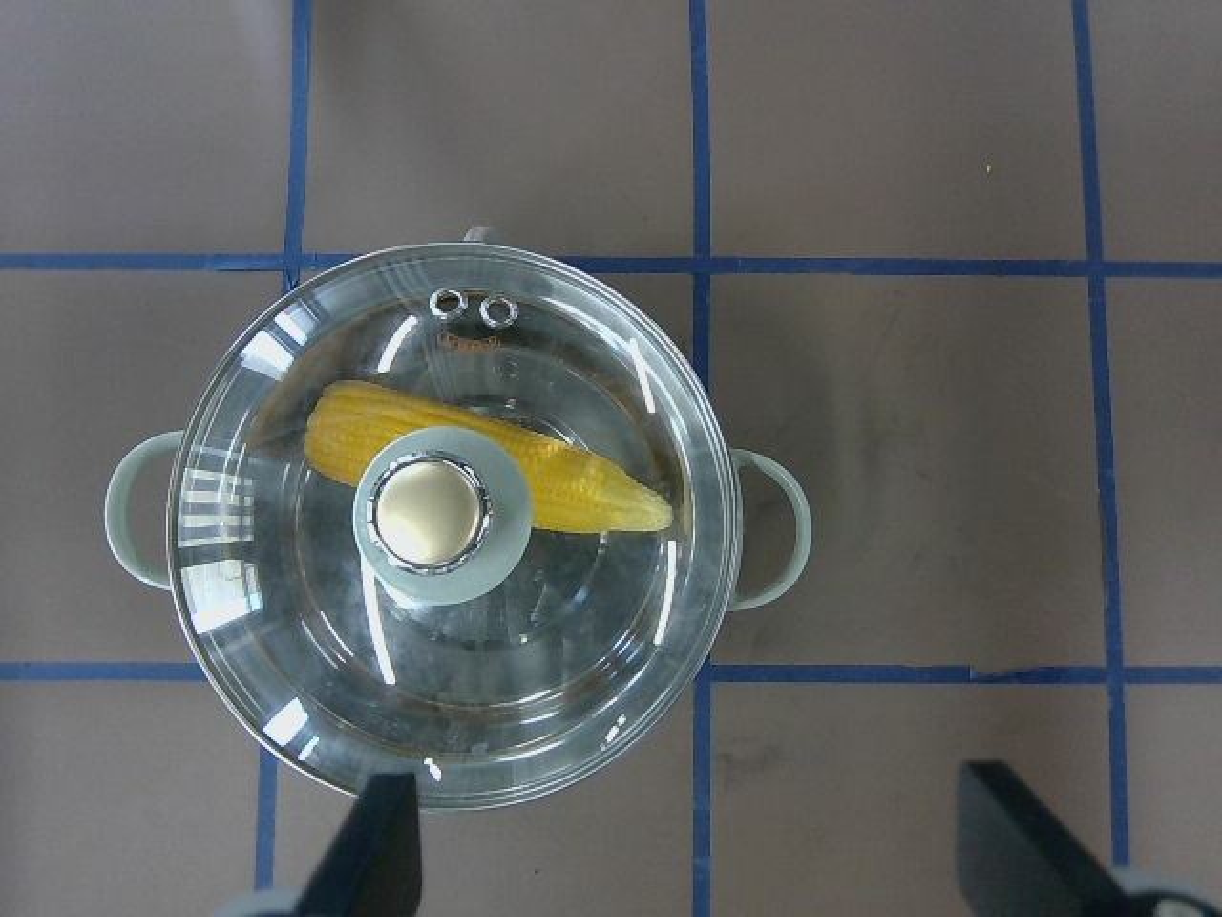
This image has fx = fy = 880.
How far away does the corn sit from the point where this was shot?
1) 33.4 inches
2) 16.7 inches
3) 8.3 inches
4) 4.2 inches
2)
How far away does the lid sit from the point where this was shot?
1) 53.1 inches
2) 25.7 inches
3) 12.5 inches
3)
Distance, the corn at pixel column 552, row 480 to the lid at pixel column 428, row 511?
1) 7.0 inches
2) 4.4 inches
2)
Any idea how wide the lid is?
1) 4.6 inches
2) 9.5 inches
2)
